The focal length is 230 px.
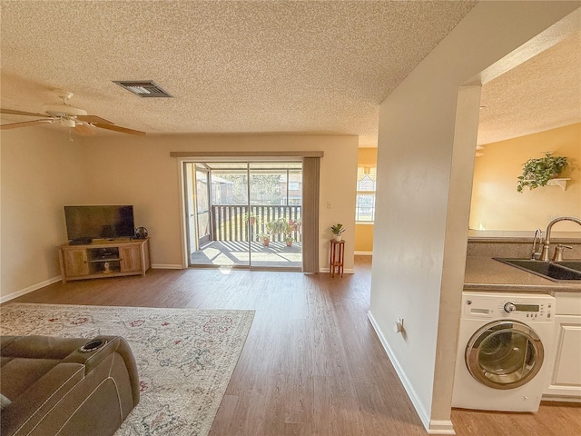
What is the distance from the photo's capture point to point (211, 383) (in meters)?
1.79

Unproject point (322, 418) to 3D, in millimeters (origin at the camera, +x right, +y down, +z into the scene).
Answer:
(211, 1313, 1533)

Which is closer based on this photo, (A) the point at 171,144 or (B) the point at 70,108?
(B) the point at 70,108

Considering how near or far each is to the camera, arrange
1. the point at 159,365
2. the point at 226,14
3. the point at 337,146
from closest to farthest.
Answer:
the point at 226,14 → the point at 159,365 → the point at 337,146

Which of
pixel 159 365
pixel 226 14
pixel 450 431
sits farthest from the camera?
pixel 159 365

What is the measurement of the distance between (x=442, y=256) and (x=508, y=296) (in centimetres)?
55

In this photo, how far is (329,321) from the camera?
2670 mm

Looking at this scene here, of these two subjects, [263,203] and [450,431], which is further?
[263,203]

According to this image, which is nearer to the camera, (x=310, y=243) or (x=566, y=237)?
(x=566, y=237)

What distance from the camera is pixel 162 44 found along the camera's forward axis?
1480 mm

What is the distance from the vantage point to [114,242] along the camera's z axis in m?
3.83

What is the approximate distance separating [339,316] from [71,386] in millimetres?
2346

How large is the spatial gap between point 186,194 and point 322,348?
361 cm

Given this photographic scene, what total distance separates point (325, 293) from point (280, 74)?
2778mm

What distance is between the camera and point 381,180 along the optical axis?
2.45 meters

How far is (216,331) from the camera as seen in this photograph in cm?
243

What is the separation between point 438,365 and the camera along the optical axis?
4.64 feet

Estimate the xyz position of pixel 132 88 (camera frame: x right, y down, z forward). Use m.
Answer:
(-1.43, -1.17, 2.12)

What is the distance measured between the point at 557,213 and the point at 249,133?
4.66 m

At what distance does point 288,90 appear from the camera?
2158 mm

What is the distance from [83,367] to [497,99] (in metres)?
3.77

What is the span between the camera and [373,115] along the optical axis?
9.53 ft

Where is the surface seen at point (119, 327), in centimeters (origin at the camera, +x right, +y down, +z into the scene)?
(-182, 116, 249)
